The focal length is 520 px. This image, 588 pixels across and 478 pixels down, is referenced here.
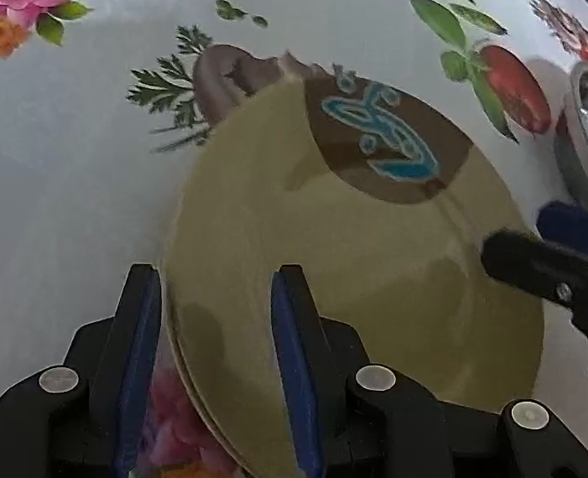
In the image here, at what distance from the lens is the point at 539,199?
27.4cm

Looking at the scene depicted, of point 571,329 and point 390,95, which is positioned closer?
point 390,95

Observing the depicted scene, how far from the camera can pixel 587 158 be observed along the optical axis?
0.841 ft

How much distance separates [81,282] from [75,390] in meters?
0.081

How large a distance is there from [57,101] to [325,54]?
0.127 meters

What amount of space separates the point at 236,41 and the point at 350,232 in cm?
10.0

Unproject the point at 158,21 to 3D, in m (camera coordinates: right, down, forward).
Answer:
(-0.055, -0.090, 0.195)

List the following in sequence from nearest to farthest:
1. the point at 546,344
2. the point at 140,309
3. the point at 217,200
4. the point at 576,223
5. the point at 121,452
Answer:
the point at 121,452 < the point at 140,309 < the point at 217,200 < the point at 576,223 < the point at 546,344

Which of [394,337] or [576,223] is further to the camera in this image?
[576,223]

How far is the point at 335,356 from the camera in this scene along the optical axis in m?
0.094

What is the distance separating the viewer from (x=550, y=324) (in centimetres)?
24.4

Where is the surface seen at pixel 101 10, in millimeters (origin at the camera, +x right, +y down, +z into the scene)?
(-77, -92, 184)

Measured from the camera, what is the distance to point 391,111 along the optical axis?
0.189 m

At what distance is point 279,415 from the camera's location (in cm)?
13.6

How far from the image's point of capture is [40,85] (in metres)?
0.163

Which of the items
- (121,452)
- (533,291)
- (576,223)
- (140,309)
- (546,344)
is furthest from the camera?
(546,344)

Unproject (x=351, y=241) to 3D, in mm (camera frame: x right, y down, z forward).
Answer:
(19, 1, 174)

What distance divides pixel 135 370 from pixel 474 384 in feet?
0.438

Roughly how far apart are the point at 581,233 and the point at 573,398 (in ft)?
0.313

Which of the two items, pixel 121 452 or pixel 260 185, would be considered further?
pixel 260 185

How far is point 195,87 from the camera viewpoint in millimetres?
193

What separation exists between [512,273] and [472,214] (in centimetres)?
3.1

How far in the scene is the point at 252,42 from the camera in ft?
0.704
